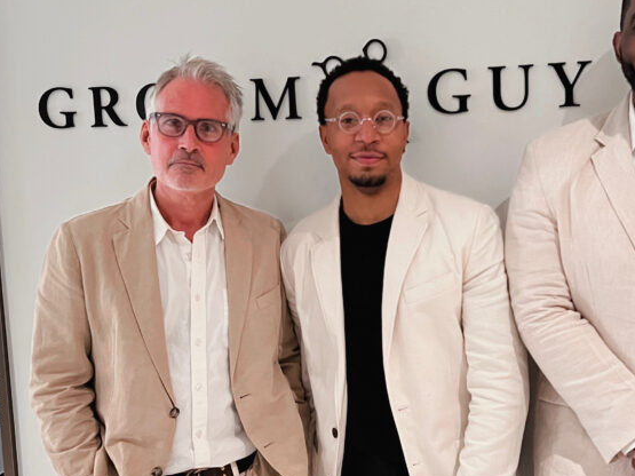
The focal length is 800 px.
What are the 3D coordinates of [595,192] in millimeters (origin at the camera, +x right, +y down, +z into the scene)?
(604, -98, 1690)

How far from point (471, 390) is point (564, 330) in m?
0.27

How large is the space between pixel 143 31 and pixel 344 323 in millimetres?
1069

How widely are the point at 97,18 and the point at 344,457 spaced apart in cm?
142

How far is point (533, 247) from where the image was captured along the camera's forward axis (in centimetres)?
175

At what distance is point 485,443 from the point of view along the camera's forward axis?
5.80 ft

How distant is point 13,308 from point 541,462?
1.67m

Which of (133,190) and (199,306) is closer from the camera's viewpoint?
(199,306)

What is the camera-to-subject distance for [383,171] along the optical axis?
1.81m

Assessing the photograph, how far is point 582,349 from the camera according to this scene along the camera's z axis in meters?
1.65

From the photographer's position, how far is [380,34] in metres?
2.13

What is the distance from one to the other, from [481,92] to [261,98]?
0.61 meters

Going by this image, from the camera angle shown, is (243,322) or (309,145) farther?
(309,145)

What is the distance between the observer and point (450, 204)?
1865 millimetres

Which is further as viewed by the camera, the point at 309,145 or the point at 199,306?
the point at 309,145

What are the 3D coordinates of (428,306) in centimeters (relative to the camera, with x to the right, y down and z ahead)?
(25, 16, 180)

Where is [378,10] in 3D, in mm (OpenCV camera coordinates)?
(163, -604, 2124)

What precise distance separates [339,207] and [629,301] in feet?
2.34

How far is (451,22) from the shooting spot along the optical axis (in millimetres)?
2073

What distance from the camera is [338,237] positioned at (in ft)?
6.24

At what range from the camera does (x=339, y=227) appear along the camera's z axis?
1.92 m
